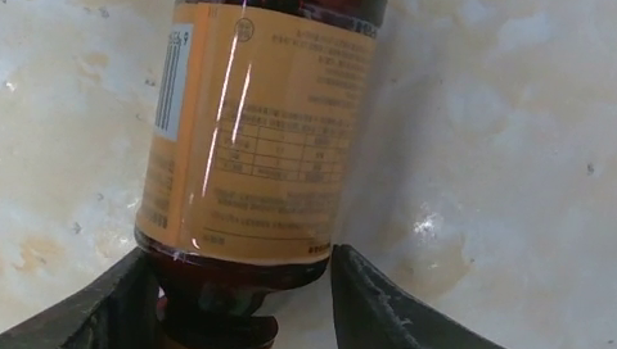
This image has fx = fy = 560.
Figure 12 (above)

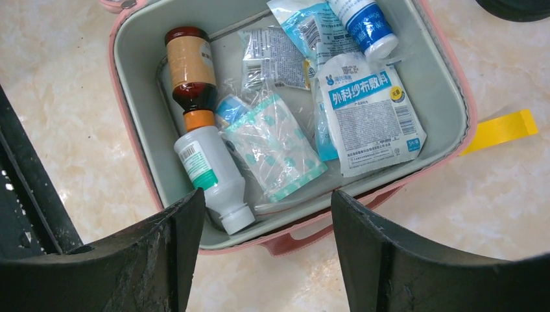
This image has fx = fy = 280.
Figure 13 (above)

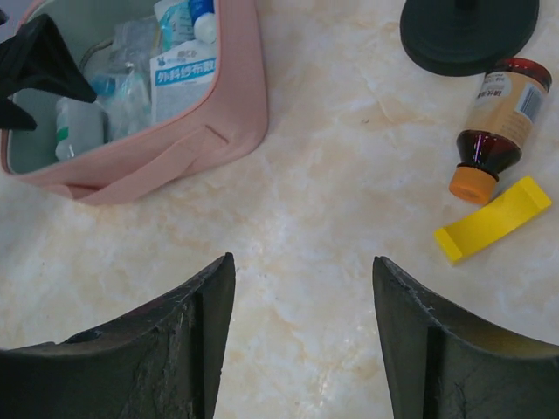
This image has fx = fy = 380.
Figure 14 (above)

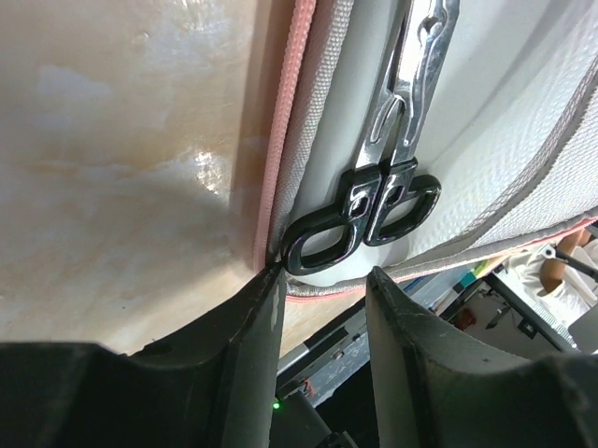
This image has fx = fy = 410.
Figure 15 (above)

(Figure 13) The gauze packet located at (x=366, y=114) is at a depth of 25.0 cm.
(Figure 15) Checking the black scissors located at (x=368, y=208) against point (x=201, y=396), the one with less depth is point (x=201, y=396).
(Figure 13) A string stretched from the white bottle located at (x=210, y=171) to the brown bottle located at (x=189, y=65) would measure 10.4 cm.
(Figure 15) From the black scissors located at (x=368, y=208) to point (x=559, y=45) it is 8.3 cm.
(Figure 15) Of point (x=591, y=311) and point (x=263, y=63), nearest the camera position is point (x=263, y=63).
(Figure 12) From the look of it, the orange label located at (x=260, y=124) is 11.2 cm from the camera.
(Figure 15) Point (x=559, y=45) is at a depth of 12.7 cm.
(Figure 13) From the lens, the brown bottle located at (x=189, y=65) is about 26.5 cm away.
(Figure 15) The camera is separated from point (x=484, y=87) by 13.1 cm.
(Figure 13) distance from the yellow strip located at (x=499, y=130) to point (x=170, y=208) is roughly 31.0 cm
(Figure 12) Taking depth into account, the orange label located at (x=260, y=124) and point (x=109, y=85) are 5.8 cm apart.
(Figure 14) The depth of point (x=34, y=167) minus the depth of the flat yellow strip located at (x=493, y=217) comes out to 15.6 cm.
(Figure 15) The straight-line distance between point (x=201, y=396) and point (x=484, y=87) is 12.8 cm.
